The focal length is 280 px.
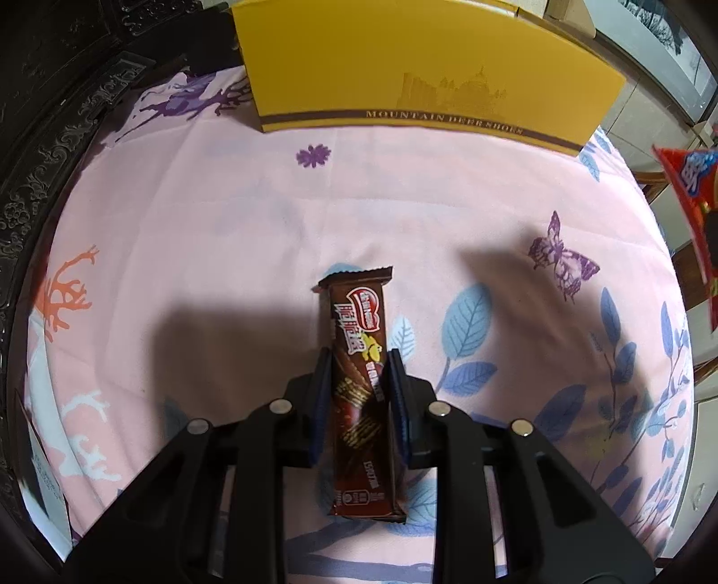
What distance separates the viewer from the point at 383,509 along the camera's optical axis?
87mm

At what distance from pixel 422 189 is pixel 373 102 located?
0.083 metres

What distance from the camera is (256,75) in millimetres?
150

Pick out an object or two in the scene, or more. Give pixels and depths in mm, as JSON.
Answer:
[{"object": "chocolate bar", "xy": [359, 382], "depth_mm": 111}]

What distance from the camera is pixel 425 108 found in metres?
0.182

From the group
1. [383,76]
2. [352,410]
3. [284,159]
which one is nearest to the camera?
[352,410]

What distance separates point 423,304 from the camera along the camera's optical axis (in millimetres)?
146

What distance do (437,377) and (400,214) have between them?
3.94 inches

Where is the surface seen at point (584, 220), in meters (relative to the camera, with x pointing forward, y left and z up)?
(0.174, -0.195, 0.057)

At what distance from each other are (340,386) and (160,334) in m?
0.119

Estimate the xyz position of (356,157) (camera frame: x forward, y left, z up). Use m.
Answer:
(0.189, 0.001, 0.095)

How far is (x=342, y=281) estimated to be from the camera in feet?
0.423

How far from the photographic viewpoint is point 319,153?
0.191m

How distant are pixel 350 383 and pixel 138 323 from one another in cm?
14.6

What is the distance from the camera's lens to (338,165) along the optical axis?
0.609 feet

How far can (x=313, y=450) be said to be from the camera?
6.8 cm

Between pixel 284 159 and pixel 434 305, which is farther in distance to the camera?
pixel 284 159

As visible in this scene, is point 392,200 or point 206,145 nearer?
point 392,200
